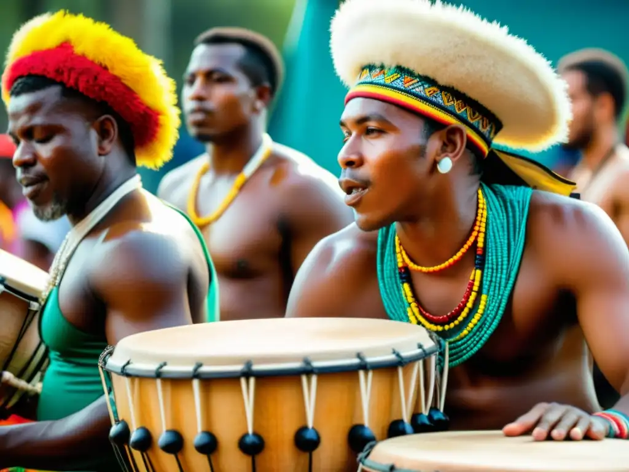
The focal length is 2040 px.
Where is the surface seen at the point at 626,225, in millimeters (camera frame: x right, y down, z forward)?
(1674, -54, 10945)

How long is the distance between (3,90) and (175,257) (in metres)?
1.51

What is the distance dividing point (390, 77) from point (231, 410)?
1612 millimetres

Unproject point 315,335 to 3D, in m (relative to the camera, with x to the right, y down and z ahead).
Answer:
(0.00, 0.25, 5.10)

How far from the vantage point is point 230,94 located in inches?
459

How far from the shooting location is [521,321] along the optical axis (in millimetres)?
5789

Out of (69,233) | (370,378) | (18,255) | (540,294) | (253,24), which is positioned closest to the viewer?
(370,378)

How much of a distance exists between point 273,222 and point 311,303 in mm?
4166

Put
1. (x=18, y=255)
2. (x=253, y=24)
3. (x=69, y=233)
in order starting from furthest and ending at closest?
1. (x=253, y=24)
2. (x=18, y=255)
3. (x=69, y=233)

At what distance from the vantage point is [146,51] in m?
17.0

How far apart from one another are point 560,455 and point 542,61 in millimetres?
2122

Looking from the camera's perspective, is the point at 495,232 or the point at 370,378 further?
the point at 495,232

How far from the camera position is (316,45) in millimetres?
12398

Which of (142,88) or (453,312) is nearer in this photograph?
(453,312)

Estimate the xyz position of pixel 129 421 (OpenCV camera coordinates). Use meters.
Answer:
(-0.45, 0.45, 4.98)

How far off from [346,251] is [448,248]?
0.40 m

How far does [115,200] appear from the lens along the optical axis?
6.87 meters

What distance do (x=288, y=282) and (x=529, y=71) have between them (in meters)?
4.61

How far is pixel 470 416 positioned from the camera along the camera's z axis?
590 cm

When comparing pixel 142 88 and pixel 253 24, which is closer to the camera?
pixel 142 88

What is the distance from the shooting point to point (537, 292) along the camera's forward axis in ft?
18.8

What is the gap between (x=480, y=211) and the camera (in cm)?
602

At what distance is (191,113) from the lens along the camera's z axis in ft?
38.4
